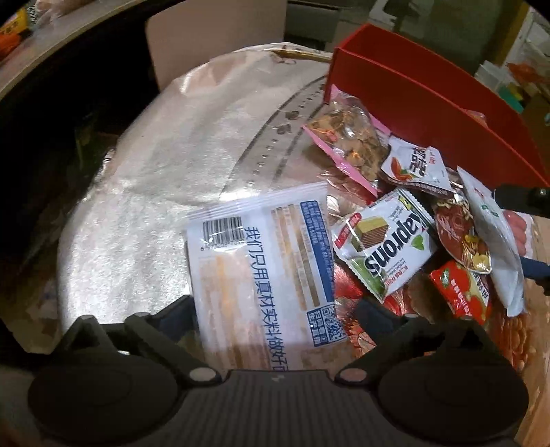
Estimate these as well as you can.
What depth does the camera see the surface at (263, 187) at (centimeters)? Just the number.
18.9
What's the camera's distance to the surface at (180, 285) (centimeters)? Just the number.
15.3
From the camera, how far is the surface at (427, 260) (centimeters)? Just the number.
15.9
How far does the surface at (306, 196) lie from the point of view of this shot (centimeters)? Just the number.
17.1
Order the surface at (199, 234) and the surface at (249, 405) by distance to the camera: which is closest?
surface at (249, 405)
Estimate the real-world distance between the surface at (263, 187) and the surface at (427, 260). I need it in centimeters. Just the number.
13.2
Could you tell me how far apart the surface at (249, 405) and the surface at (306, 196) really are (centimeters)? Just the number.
14.0
